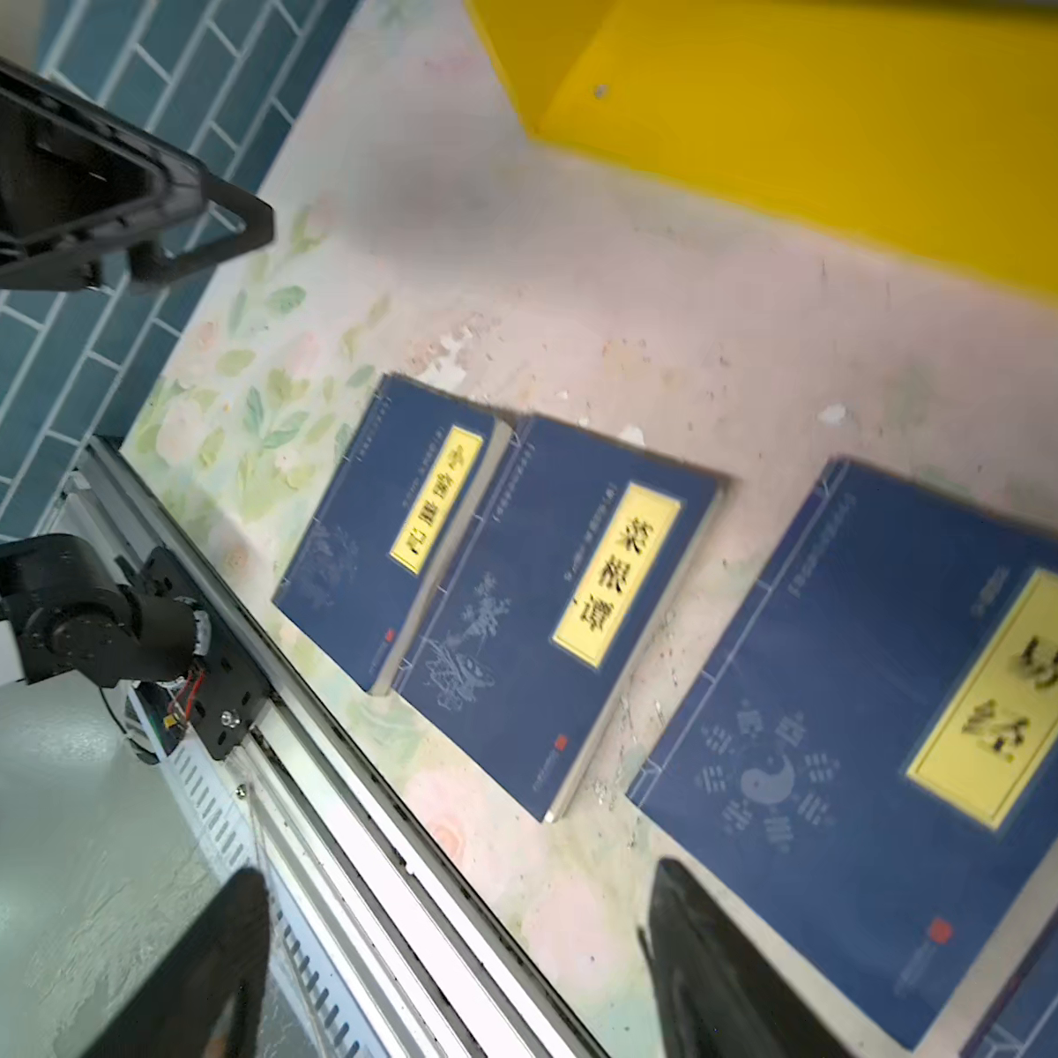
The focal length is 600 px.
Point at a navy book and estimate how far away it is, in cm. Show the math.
Pixel: (941, 659)
Edges: (762, 917), (1026, 528)
Apparent span = √((1026 - 762)² + (917 - 528)²) = 470 px
Actual span ≈ 18.6 cm
Distance from the camera = focal length × actual span / apparent span = 600 × 18.6 / 470 = 23.7 cm
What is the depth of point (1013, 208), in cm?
26.9
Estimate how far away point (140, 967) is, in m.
0.45
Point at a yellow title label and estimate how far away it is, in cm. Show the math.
Pixel: (442, 487)
Edges: (403, 565), (469, 431)
Apparent span = √((469 - 403)² + (565 - 431)²) = 149 px
Actual span ≈ 9.1 cm
Distance from the camera = focal length × actual span / apparent span = 600 × 9.1 / 149 = 36.6 cm
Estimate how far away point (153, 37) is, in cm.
52.8
